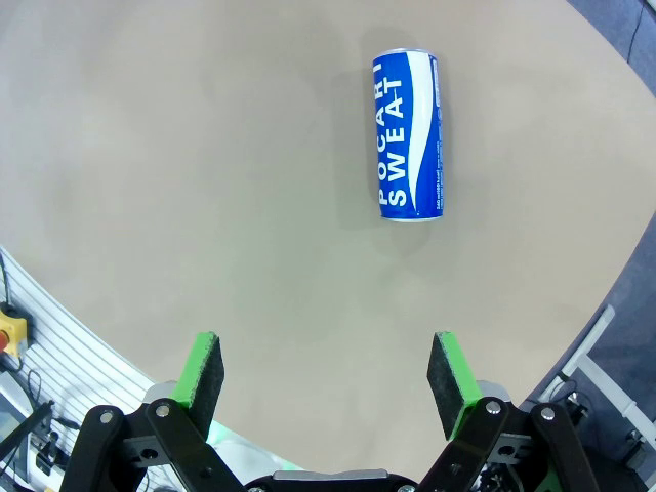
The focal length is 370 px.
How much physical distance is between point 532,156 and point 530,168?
0.039ft

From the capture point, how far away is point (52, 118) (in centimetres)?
31.3

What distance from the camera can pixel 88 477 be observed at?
0.061 meters

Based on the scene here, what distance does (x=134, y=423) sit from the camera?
0.085 metres

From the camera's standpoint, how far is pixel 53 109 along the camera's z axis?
1.018 feet

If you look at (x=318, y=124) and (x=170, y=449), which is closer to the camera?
(x=170, y=449)

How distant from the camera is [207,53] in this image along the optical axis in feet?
0.969

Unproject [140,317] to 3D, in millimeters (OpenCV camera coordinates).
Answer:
(-201, 68, 357)

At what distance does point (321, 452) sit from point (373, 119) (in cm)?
36.1

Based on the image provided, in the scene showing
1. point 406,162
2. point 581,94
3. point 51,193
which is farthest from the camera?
point 51,193

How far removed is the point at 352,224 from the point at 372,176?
4.6 centimetres

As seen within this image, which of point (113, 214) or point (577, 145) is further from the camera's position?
point (113, 214)

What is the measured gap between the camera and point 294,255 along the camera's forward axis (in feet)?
1.095

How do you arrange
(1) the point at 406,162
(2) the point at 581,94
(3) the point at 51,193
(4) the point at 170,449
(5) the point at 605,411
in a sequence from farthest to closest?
(5) the point at 605,411 > (3) the point at 51,193 > (2) the point at 581,94 > (1) the point at 406,162 > (4) the point at 170,449

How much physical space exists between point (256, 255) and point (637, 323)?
1.615m

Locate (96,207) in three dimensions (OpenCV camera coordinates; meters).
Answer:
(-0.243, -0.048, 0.333)

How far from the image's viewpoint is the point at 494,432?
0.080 metres

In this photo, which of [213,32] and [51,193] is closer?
[213,32]

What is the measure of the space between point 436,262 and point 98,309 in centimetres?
36.4

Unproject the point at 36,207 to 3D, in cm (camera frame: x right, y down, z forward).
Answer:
(-34.5, -5.4, 33.7)

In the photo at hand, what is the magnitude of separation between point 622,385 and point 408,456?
154.5 centimetres

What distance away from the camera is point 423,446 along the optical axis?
0.380 m

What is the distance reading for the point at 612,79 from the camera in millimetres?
275
